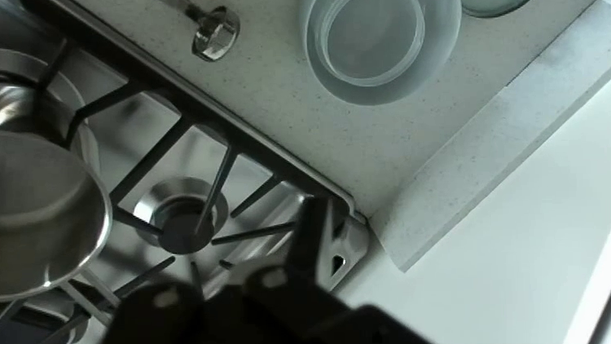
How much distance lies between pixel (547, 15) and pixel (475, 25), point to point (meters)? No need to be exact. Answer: About 0.11 m.
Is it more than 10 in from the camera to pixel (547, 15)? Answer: Yes
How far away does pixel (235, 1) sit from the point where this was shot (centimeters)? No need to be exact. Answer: About 61 cm.
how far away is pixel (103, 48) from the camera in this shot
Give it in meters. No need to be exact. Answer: Maybe 0.57 m.
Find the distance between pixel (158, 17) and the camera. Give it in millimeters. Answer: 600 mm, roughly.
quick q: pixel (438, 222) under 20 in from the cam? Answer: No
